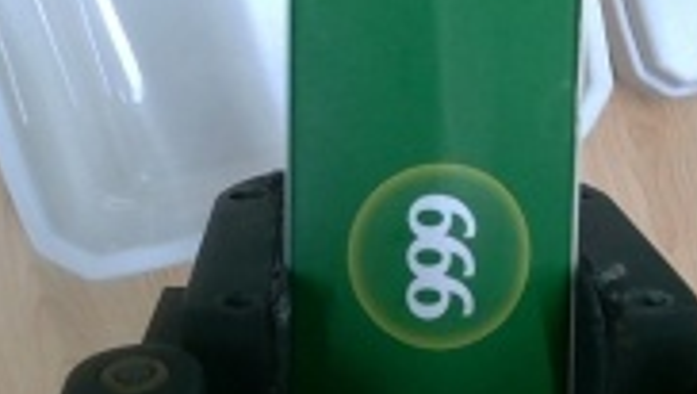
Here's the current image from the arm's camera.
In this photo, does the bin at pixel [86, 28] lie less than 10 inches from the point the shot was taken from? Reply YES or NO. NO
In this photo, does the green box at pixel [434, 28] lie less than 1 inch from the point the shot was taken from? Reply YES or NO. NO
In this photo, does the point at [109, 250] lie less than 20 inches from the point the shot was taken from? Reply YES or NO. YES
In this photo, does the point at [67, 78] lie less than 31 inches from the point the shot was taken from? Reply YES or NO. YES
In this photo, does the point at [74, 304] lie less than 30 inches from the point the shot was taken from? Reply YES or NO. YES
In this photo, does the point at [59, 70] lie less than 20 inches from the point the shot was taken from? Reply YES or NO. YES
